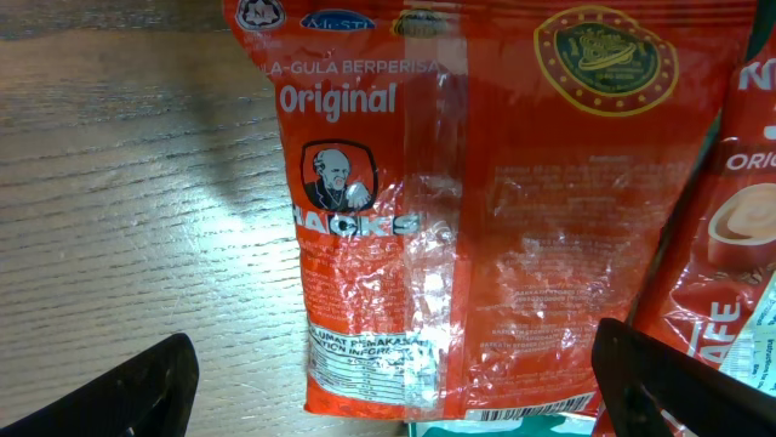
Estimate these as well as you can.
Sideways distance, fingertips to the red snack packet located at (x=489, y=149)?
right: 2.2 cm
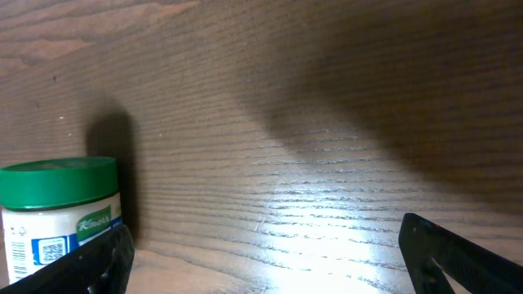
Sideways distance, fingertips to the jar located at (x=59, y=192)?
left: 11.9 cm
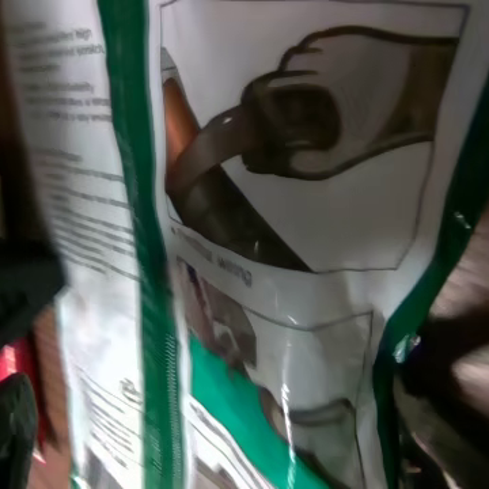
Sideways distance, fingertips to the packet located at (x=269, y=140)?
right: 1.5 cm
